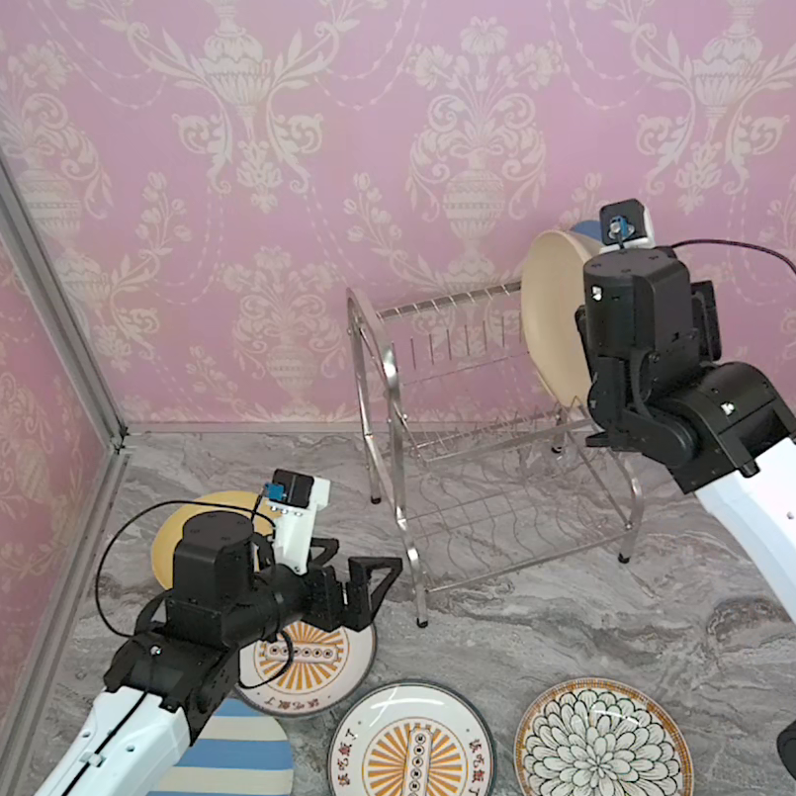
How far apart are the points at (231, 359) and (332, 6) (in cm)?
53.2
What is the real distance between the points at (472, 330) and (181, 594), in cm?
68.7
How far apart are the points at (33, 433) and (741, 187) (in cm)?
101.8
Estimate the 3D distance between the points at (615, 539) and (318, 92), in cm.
68.4
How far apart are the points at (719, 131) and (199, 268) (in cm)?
70.4
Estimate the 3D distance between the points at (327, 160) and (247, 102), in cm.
11.3
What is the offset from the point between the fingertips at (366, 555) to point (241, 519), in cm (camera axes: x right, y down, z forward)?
-9.2, -4.2, -15.6
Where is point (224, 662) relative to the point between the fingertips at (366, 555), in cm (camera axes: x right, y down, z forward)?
-9.5, 6.9, -19.5
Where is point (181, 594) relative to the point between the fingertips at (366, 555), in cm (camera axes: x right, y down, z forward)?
-13.2, 1.7, -18.6
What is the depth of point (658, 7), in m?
0.79
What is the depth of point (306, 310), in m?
1.10
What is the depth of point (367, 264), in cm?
103.4
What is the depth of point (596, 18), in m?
0.80
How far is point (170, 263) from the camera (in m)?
1.04
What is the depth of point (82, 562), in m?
1.11
